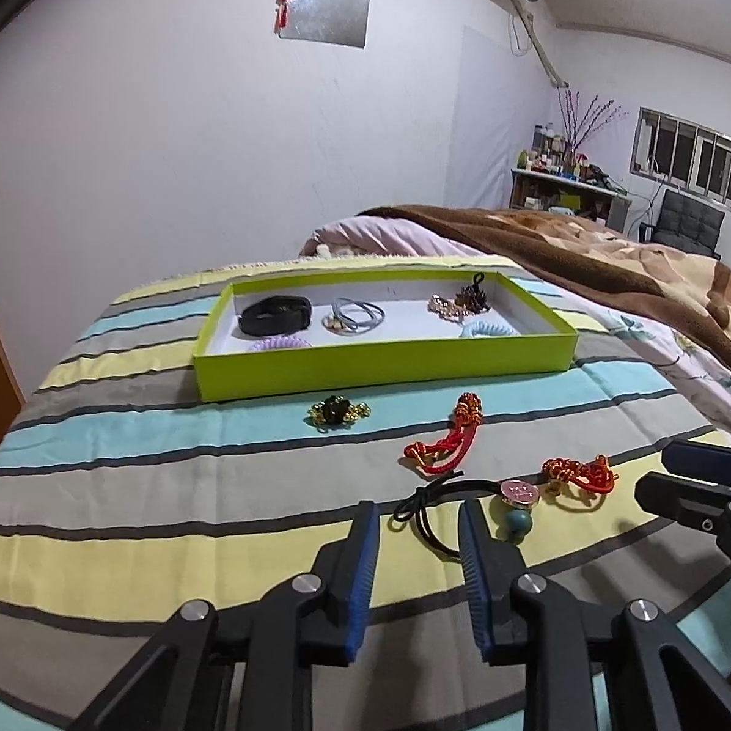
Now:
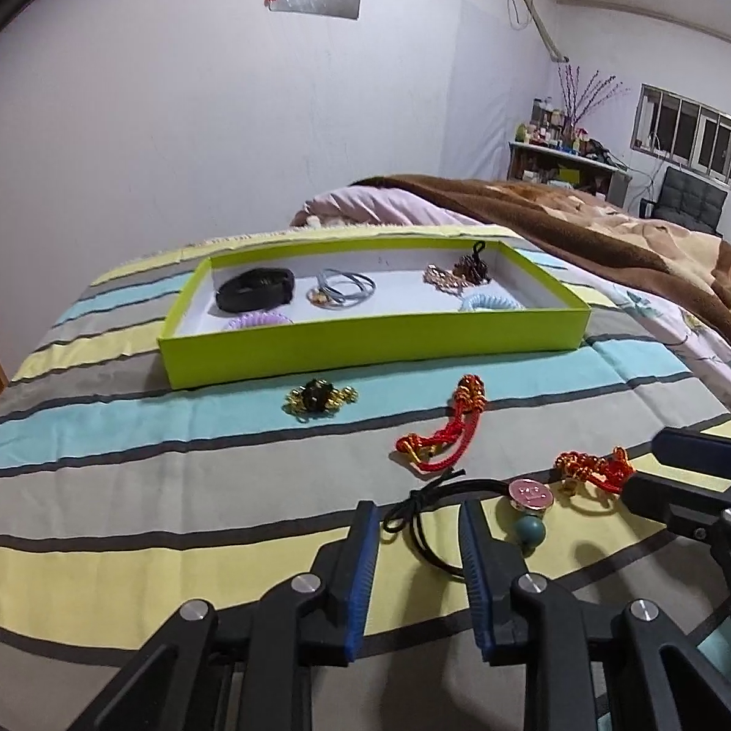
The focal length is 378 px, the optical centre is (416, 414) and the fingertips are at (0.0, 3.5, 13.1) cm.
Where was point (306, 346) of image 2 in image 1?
[324, 367]
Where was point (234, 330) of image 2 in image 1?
[259, 351]
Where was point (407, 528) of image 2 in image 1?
[414, 518]
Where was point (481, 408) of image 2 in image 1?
[478, 421]
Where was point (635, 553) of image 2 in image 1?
[613, 545]
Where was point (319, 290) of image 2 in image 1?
[334, 317]
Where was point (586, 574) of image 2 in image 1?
[567, 560]
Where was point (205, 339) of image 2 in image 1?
[234, 358]
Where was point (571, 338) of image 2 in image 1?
[561, 361]
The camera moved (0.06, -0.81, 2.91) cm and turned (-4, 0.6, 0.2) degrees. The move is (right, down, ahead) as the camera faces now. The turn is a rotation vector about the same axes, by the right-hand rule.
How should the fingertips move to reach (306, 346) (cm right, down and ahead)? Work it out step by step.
In image 1: (324, 367)
Lens distortion: too large to triangulate
Estimated depth: about 19.6 cm
Right of the camera: about -6.0 cm
Down from the camera: about -3.6 cm
Offset = (right, down, depth) - fingertips = (-6.0, -3.6, 19.6) - (0.0, 3.5, 13.1) = (-6.0, -7.1, 6.5) cm
Would the fingertips close on that exact spot? no
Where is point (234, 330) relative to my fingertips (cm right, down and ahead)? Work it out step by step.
In image 1: (259, 351)
Lens distortion: too large to triangulate
Estimated depth: about 17.7 cm
Right of the camera: about -9.5 cm
Down from the camera: about -4.4 cm
Offset = (right, down, depth) - fingertips = (-9.5, -4.4, 17.7) - (0.0, 3.5, 13.1) = (-9.5, -7.9, 4.6) cm
Would the fingertips close on that exact spot? no
